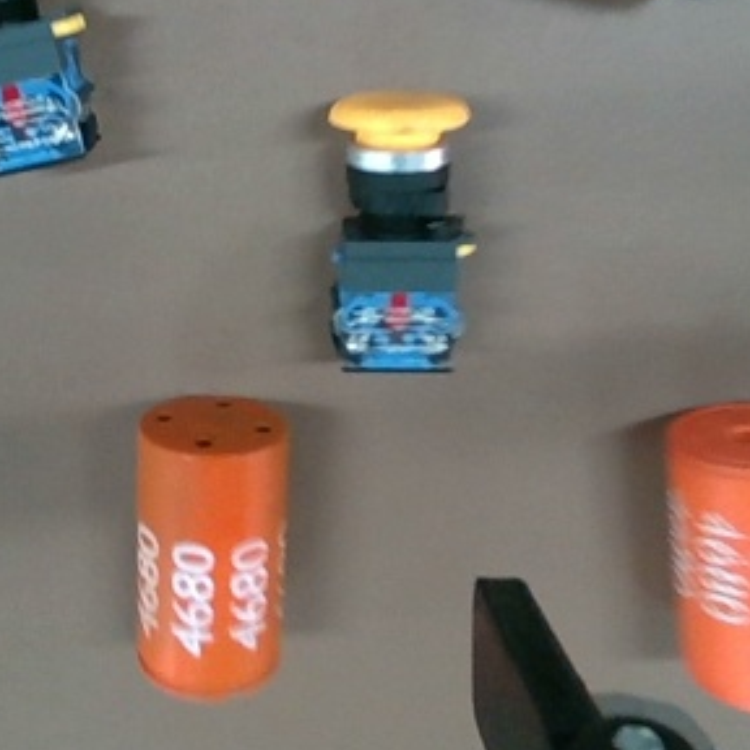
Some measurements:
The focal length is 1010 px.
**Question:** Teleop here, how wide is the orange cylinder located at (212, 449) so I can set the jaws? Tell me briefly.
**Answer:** Just about 42 millimetres.

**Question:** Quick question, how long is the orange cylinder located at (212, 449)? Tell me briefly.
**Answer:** I'd say 88 millimetres.

